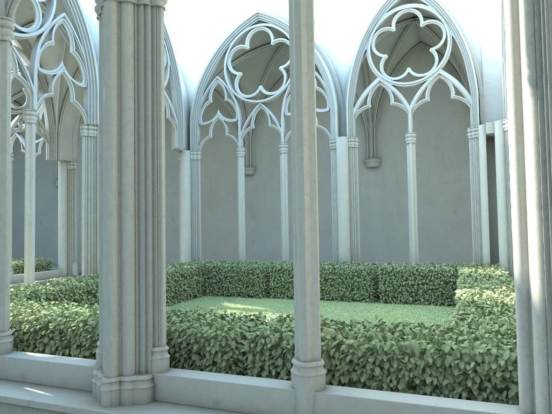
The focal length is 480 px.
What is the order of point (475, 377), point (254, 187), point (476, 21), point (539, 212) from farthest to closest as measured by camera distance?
point (254, 187) > point (476, 21) > point (475, 377) > point (539, 212)

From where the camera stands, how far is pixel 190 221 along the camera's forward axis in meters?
13.7

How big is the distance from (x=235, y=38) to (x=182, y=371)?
11.2m

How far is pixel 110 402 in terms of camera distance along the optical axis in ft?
13.0

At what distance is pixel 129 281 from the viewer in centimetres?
409

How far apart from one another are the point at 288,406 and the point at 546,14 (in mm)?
3208

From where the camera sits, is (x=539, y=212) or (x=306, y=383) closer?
(x=539, y=212)

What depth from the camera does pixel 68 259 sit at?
50.4 ft

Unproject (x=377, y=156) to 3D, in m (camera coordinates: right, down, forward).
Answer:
(3.42, -1.72, 16.10)

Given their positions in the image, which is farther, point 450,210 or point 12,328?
point 450,210

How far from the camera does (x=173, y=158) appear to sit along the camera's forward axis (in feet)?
62.6

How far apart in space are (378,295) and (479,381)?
7.76 metres

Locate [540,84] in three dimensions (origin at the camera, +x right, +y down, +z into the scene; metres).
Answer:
(1.67, -0.77, 3.02)

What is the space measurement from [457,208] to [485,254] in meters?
4.65

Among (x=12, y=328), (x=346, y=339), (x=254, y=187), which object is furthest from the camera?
(x=254, y=187)

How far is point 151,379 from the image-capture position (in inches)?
162

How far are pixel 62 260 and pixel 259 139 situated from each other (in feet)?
25.9

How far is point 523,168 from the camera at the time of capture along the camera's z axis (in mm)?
3148

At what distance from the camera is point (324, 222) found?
16.7 metres

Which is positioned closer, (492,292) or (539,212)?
(539,212)

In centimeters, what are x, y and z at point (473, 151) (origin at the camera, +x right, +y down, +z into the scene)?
(458, -129, 1108)

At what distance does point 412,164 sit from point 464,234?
4.72 metres

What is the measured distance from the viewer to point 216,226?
60.0 feet
